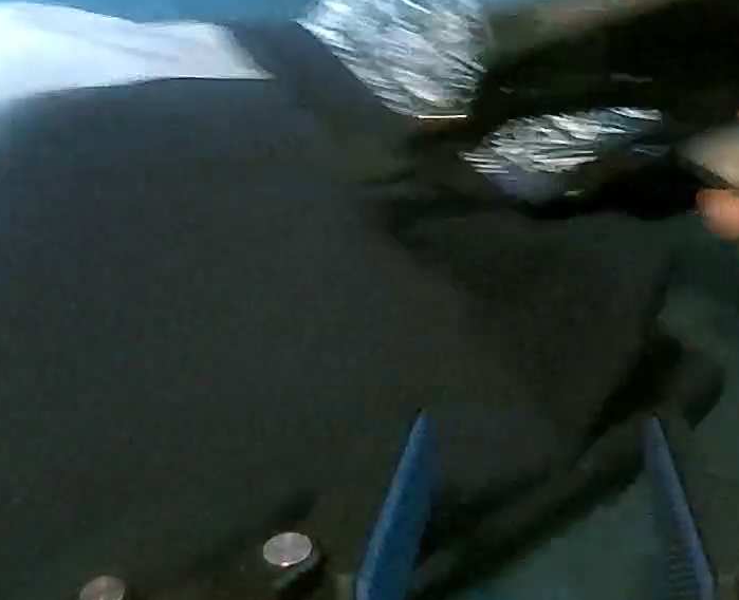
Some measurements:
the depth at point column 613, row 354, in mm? Approximately 190 mm
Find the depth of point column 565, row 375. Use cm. Approximately 18.6 cm
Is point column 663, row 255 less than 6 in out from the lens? No
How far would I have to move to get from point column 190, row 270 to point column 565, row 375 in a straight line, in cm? Approximately 12.0 cm
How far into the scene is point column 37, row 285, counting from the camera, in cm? Approximately 19.5 cm
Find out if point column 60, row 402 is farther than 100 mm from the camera Yes
